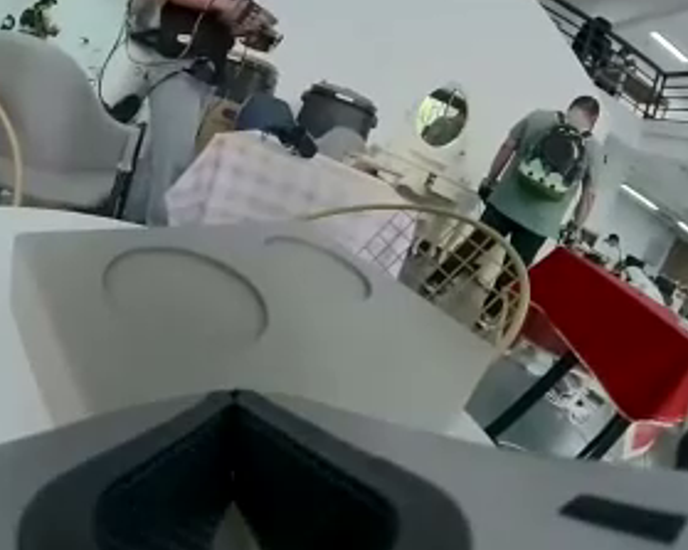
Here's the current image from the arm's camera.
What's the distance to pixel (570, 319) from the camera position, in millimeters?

The z-distance from the camera to pixel (570, 319) is 1111 mm.

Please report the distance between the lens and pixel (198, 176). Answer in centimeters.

The distance between the lens and pixel (198, 176) is 98.2 cm.

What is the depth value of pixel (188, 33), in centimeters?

Looking through the camera, pixel (188, 33) is about 103.0 cm away.

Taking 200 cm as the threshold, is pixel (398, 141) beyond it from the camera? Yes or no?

yes

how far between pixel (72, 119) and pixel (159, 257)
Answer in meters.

The direct distance between pixel (72, 119) and pixel (159, 257) works out to 0.686 m.

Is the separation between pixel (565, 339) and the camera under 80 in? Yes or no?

yes

